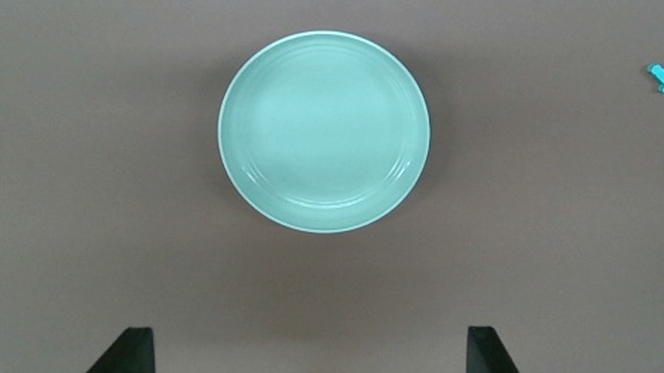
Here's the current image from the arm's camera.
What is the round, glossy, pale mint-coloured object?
A plate
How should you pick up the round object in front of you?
Grip it gently but firmly by the rim and keep it level, as it may be breakable.
Compute the distance along the gripper's forward axis from the finger tips to the green plate at 324,130. Tell me briefly.
35.3 cm ahead.
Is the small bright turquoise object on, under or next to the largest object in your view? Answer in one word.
Next
